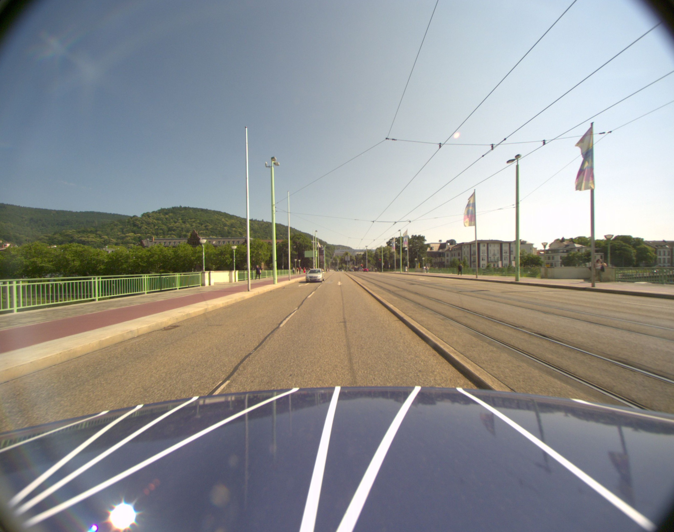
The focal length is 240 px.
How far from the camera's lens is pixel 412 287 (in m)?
16.9

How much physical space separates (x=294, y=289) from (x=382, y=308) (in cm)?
1063

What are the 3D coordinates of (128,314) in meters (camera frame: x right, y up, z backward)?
(-6.90, -1.52, -7.78)

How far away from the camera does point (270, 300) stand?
12611mm

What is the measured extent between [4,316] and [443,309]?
14.0 m

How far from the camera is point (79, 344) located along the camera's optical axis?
197 inches

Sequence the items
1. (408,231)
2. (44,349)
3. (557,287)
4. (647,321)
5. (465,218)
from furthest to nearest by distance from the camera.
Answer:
(408,231), (465,218), (557,287), (647,321), (44,349)

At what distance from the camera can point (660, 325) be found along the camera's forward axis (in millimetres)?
5914

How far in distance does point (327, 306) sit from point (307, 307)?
33.0 inches

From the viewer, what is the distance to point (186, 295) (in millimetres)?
13062

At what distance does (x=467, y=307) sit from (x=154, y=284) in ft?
50.8

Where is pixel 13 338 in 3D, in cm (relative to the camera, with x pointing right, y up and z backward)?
(-729, -157, -531)

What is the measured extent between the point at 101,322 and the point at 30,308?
3.46 meters

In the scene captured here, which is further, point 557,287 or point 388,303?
point 557,287

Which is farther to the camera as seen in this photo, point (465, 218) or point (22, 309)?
point (465, 218)

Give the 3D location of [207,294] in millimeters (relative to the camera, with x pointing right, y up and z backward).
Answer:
(-7344, -1476, -13301)

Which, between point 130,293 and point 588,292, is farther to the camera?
point 588,292

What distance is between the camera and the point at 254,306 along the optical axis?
1050 centimetres

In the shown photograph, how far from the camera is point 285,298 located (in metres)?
12.9

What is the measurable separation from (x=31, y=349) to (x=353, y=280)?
24.2 metres

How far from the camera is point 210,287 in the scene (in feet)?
58.3

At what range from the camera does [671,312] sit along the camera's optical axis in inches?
320

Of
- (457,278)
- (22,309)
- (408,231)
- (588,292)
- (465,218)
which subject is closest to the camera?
(22,309)
